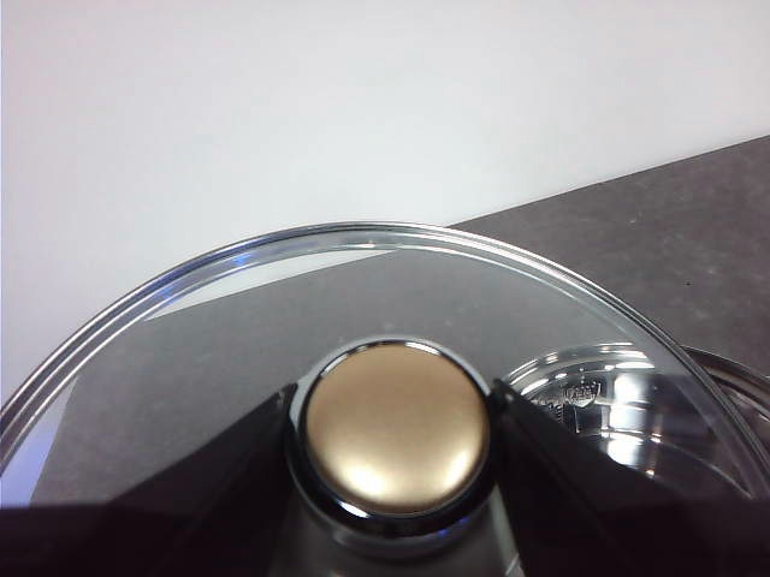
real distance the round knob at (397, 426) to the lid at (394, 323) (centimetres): 63.3
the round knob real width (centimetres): 3.5
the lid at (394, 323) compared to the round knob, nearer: round knob
